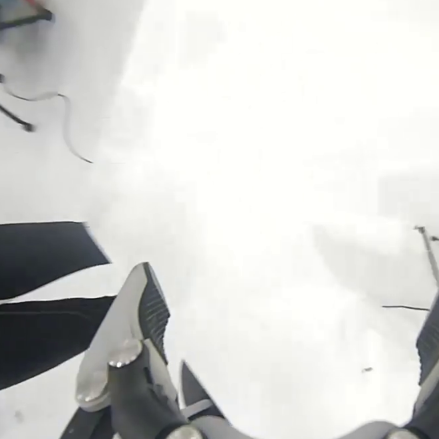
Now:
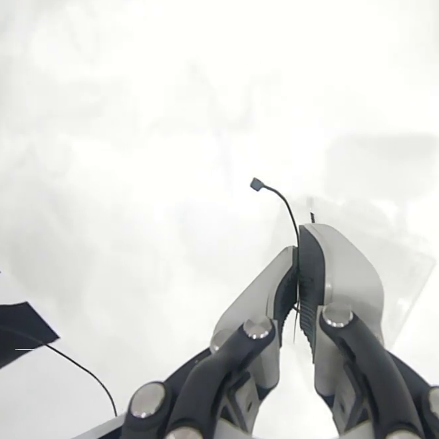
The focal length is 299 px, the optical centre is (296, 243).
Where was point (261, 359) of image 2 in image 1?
moved
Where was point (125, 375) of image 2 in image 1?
[218, 367]
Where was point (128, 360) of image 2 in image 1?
[223, 354]
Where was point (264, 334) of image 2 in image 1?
moved
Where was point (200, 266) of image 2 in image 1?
[307, 274]
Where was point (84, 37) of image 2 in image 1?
[227, 81]
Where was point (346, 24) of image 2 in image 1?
out of view
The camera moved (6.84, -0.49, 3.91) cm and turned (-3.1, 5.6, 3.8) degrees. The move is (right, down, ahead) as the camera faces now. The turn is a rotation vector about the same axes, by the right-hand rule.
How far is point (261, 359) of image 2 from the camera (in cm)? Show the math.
Match in image 1: it moved, so can't triangulate
Depth by eye ≈ 8.1 cm
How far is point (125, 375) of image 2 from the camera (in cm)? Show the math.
Match in image 1: (218, 367)
Lens distortion: small
Corrected for the turn = (218, 367) rotated by (3.1, -5.6, -3.8) degrees = (196, 358)
Shift in x = 196 − 125 = 71 px
Pixels from centre = 196 − 296 = -100 px
Depth = (focal length × move right − pixels from centre × move ahead) ÷ shift = (299 × 6.84 − (-100) × 3.91) ÷ 71 = (2045.16 − (-391)) ÷ 71 = 2436.16 ÷ 71 = 34.3 cm
